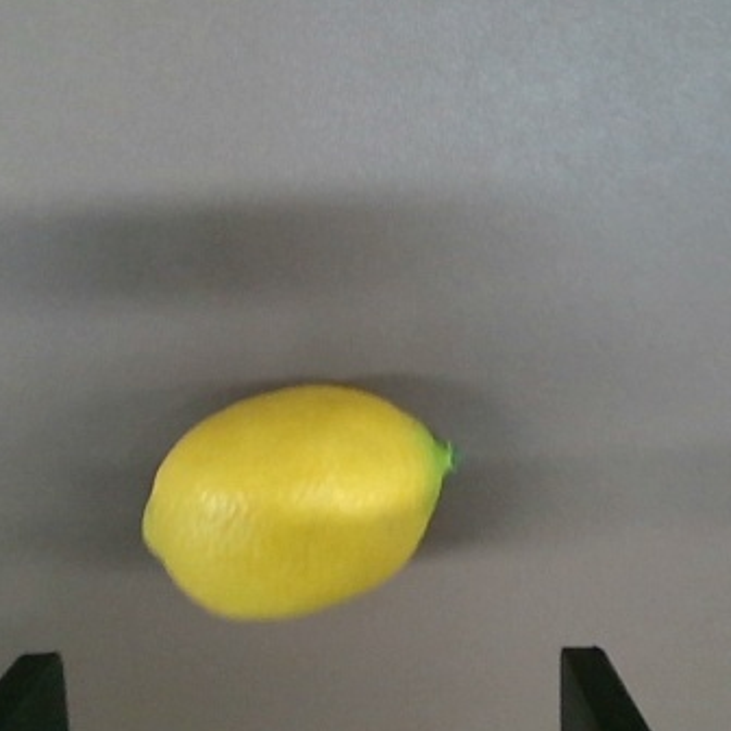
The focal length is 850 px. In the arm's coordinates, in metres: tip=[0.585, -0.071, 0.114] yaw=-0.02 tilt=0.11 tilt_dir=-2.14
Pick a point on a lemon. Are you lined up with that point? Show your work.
Lemon: pixel (294, 499)
Going straight down, the gripper lands at: (340, 531)
Error right in the picture ≈ -0.011 m
Error up in the picture ≈ 0.009 m
Picture right, in the arm's axes = (cos(yaw), sin(yaw)) = (cos(-0.02), sin(-0.02)) = (1.000, -0.020)
Picture up, in the arm's axes = (-sin(yaw), cos(yaw)) = (0.020, 1.000)
Move = error right * picture right + error up * picture up = -0.011 * (1.000, -0.020) + 0.009 * (0.020, 1.000) = (-0.011, 0.009) m
Target = tip + move = (0.585, -0.071) + (-0.011, 0.009) = (0.574, -0.062) m
Distance to move = sqrt((-0.011)^2 + 0.009^2) = 0.014 m
Lined up (within 0.02 m)? 0.014 < 0.02, so yes
